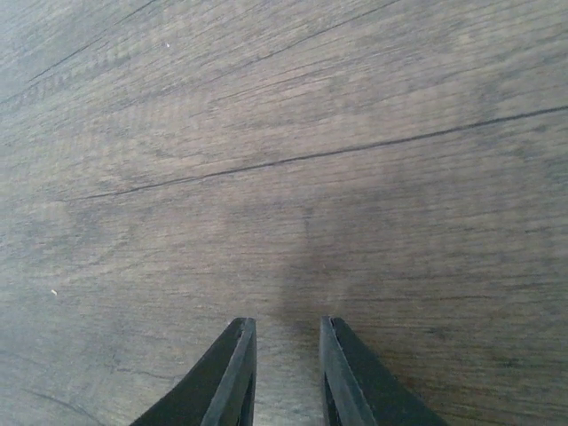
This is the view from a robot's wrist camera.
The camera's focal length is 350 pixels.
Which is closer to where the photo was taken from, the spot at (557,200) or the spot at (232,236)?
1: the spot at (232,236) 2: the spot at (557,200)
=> 2: the spot at (557,200)
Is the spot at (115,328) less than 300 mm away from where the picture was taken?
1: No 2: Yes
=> 2: Yes
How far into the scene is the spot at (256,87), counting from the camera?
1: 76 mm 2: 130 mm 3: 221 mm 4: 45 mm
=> 2: 130 mm
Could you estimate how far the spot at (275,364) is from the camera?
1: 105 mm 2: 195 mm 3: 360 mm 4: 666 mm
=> 1: 105 mm
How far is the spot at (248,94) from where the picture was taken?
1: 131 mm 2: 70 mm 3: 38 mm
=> 1: 131 mm
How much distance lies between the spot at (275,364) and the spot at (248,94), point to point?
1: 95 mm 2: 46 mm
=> 1: 95 mm
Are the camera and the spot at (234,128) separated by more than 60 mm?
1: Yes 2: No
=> 1: Yes
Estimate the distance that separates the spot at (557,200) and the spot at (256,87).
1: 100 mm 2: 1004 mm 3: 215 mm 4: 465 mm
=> 1: 100 mm
